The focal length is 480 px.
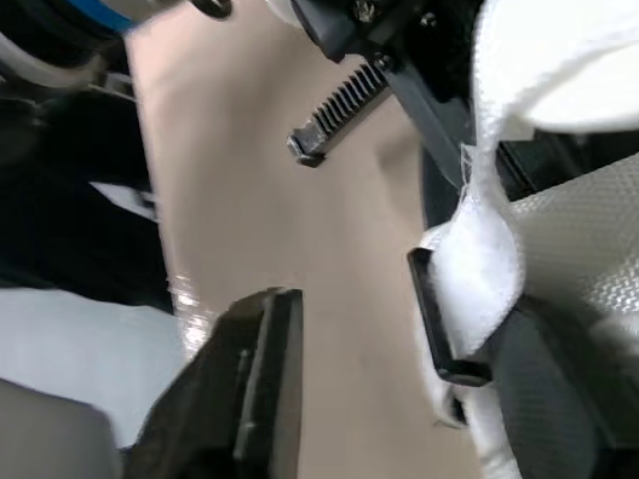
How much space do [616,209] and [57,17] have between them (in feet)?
0.584

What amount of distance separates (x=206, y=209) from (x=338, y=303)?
88 mm

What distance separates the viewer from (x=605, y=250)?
0.253 feet

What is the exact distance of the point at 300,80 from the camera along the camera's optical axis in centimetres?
19.2

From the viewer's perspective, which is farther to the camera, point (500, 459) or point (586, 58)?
point (500, 459)

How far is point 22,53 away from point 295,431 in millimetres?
179

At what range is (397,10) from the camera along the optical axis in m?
0.101

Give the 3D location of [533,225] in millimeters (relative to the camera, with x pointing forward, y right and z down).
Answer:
(86, 39, -3)

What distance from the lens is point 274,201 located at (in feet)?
0.625

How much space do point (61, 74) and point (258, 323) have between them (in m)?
0.169

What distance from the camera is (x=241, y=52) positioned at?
0.725ft

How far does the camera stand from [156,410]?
0.064 meters

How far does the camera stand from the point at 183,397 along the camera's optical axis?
2.46 inches

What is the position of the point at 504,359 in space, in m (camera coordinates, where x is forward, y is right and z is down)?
(0.087, 0.035, 0.023)

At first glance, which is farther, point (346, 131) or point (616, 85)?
point (346, 131)

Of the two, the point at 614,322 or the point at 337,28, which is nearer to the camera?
the point at 614,322

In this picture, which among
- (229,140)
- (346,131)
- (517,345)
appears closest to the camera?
(517,345)

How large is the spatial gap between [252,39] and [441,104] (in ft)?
0.459

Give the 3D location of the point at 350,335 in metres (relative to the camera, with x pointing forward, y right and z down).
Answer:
(0.155, 0.010, 0.031)

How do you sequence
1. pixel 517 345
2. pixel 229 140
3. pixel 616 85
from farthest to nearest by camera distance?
pixel 229 140
pixel 517 345
pixel 616 85

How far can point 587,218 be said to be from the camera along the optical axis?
0.263 ft

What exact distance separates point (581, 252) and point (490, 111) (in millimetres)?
31

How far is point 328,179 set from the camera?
0.572 ft
